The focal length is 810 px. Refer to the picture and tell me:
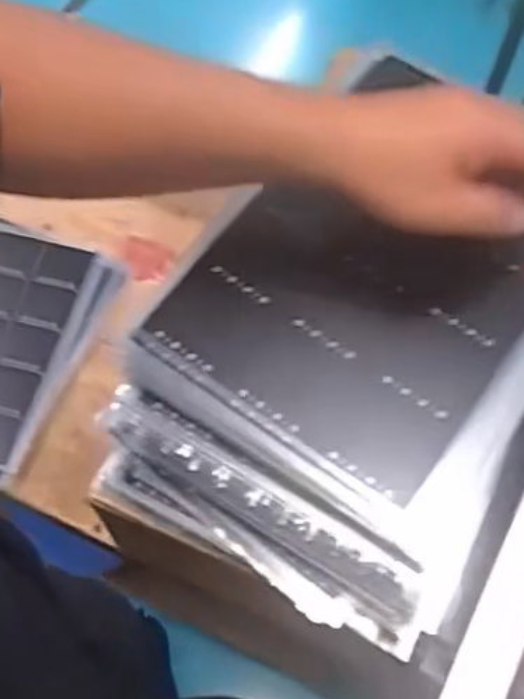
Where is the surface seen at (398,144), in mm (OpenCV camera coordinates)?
(65, -97, 378)

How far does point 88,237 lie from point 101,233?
1.5cm

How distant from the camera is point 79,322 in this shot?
2.837 ft

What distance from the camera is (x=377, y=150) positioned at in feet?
1.25

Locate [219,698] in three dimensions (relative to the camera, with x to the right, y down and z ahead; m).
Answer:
(-0.062, 0.511, 1.230)

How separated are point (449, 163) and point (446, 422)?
13.8 cm

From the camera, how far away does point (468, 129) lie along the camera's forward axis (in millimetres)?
381

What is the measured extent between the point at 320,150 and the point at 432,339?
131mm

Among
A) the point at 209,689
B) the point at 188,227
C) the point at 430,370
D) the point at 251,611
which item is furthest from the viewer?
the point at 209,689

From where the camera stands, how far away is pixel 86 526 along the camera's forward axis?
0.78m

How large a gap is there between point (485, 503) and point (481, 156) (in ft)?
0.61

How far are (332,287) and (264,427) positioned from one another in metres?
0.10

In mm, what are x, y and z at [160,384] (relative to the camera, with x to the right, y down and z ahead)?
(-57, 19, 458)

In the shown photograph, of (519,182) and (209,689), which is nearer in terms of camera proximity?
(519,182)

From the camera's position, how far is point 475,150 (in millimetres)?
387

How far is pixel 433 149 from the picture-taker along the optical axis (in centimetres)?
38.0

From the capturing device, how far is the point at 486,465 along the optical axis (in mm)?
440

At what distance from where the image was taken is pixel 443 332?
0.46 m

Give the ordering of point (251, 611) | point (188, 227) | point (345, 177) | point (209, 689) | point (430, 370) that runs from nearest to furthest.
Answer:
point (345, 177) → point (430, 370) → point (251, 611) → point (188, 227) → point (209, 689)

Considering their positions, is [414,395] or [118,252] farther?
[118,252]

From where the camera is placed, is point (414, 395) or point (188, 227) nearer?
point (414, 395)

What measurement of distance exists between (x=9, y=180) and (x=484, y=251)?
270 mm

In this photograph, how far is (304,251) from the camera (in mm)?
482
